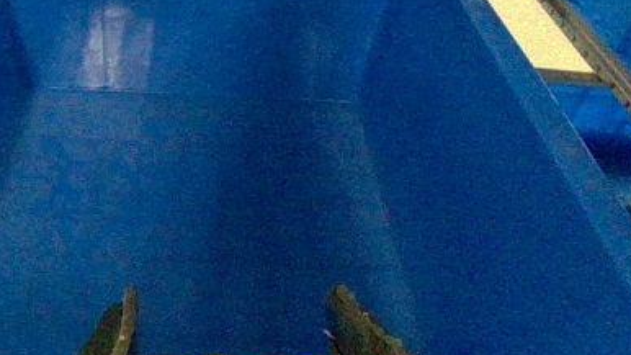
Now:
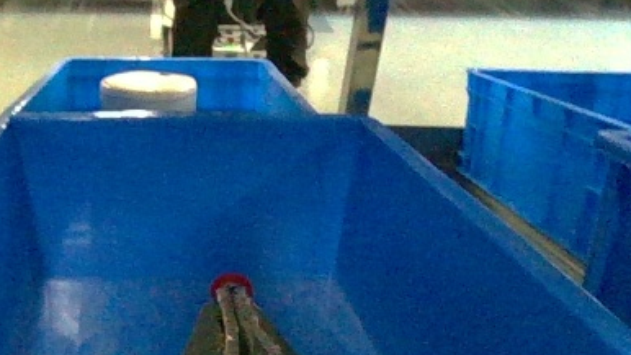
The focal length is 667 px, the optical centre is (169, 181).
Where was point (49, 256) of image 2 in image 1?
[37, 62]
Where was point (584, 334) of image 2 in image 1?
[613, 279]
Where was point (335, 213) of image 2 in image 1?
[366, 33]
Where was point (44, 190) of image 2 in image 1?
out of view
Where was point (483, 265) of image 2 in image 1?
[515, 151]
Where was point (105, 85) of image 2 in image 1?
out of view
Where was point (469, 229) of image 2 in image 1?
[510, 103]
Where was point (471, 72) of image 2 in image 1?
out of view
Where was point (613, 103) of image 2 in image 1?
out of view
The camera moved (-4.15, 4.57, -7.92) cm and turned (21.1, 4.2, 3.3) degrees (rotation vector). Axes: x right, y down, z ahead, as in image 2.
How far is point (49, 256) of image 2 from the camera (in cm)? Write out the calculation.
In image 1: (37, 62)
Lens distortion: small
Corrected for the turn = (37, 62) rotated by (-21.1, -4.2, -3.3) degrees = (-16, 320)
Parallax in x = -16 - 49 = -65 px
Pixels from centre = -16 - 169 = -185 px
Depth = (focal length * move right - pixels from centre * move ahead) / parallax = (667 * (-4.15) - (-185) * (-7.92)) / (-65) = (-2768.05 - 1465.2) / (-65) = -4233.25 / (-65) = 65.1 cm
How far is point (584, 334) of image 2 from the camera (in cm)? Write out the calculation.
In image 1: (613, 279)
Lens distortion: small
Corrected for the turn = (613, 279) rotated by (-21.1, -4.2, -3.3) degrees = (607, 517)
Parallax in y = 517 - 334 = 183 px
Pixels from centre = 517 - 181 = 336 px
Depth = (focal length * move down - pixels from centre * move ahead) / parallax = (667 * 4.57 - 336 * (-7.92)) / 183 = (3048.19 - (-2661.12)) / 183 = 5709.31 / 183 = 31.2 cm
